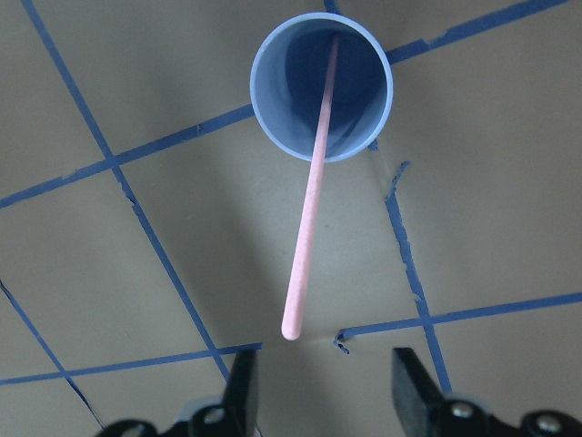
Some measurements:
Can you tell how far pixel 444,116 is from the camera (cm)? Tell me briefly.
The camera sees pixel 444,116 at a depth of 32.1 centimeters.
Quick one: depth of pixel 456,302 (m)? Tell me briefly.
In this image, the depth of pixel 456,302 is roughly 0.388 meters.
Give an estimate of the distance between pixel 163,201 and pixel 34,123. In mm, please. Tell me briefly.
A straight line from pixel 163,201 to pixel 34,123 would be 144 millimeters long.
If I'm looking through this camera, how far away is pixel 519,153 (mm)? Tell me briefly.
The camera is separated from pixel 519,153 by 321 millimeters.
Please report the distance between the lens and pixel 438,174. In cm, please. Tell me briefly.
From the viewpoint of this photo, pixel 438,174 is 34.1 centimeters away.
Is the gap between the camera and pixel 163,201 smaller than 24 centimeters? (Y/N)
N
